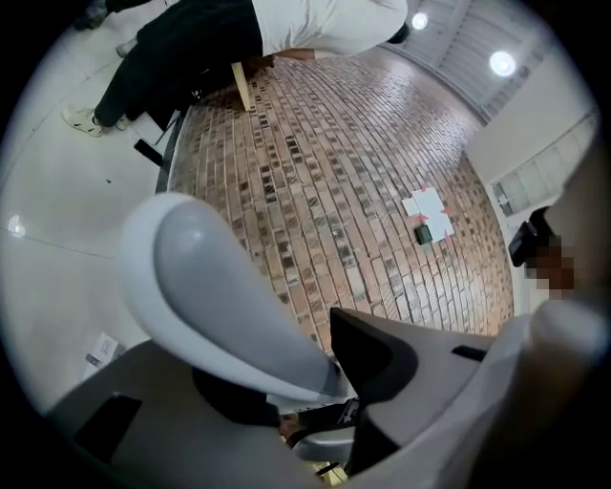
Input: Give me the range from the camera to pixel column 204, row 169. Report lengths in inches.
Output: 27.3
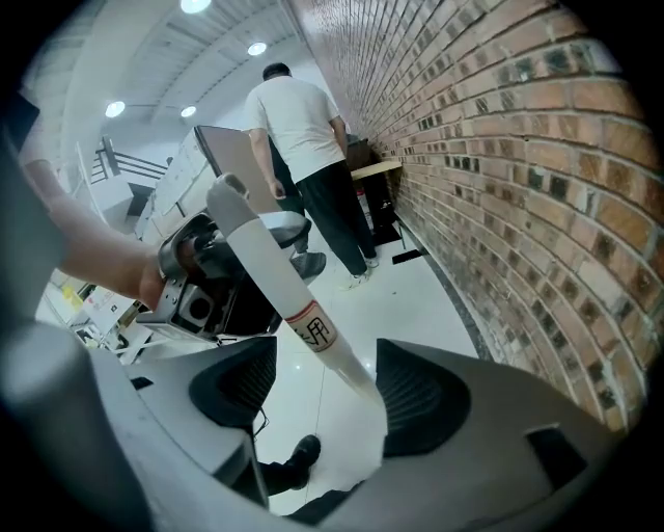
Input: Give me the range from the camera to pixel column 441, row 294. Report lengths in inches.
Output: 33.7
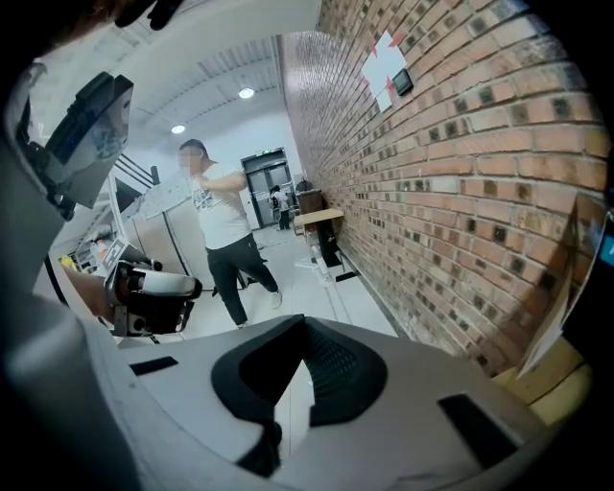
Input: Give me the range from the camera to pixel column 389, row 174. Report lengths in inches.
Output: 25.8
